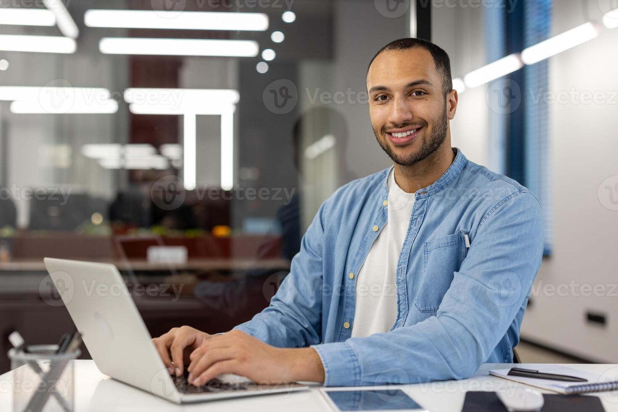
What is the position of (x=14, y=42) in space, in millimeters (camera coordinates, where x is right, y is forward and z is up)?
(-1360, 2652, 757)

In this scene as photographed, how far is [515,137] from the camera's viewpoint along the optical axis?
484 cm

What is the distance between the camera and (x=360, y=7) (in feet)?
9.12

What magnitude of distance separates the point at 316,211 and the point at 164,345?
5.26 ft

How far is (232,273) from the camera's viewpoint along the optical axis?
9.13ft

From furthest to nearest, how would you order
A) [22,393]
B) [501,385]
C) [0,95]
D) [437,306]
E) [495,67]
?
1. [495,67]
2. [0,95]
3. [437,306]
4. [501,385]
5. [22,393]

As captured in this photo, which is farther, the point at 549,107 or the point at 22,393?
the point at 549,107

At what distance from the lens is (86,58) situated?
268 cm

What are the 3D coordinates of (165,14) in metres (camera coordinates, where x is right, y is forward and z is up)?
(-0.68, 2.73, 0.91)

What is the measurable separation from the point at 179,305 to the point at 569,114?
9.85 feet

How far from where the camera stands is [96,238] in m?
2.71

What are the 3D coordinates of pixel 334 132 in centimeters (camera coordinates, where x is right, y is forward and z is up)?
(12, 273, 35)

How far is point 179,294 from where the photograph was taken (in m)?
2.74

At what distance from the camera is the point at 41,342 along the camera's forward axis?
2.72 metres

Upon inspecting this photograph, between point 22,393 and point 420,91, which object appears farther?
point 420,91

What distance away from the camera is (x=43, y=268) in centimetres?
274

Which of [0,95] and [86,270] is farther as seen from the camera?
[0,95]

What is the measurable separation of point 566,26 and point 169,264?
3.16 meters

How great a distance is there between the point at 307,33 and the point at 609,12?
199 centimetres

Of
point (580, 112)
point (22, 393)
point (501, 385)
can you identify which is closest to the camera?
point (22, 393)

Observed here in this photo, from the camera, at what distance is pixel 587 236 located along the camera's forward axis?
3779mm

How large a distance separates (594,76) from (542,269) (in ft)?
5.35

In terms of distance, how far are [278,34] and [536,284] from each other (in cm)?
319
